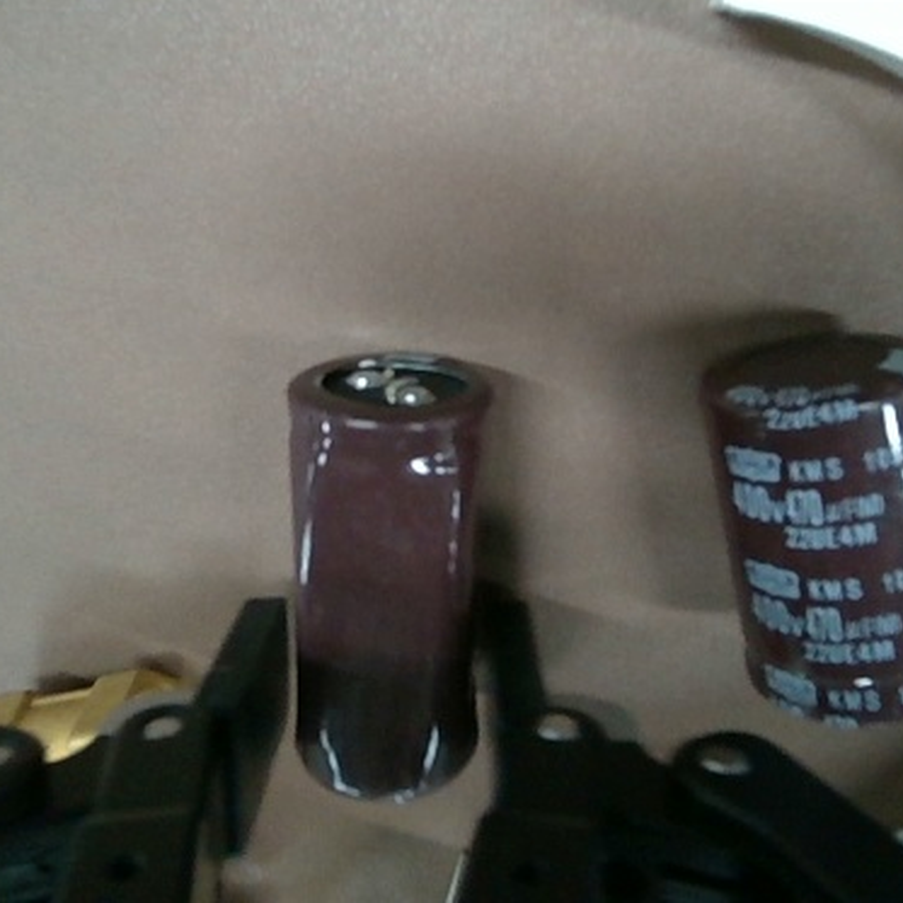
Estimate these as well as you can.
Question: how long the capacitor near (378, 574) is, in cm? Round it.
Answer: 6 centimetres

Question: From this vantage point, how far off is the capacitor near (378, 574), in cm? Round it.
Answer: 13 centimetres

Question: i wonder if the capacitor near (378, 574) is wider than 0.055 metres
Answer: no

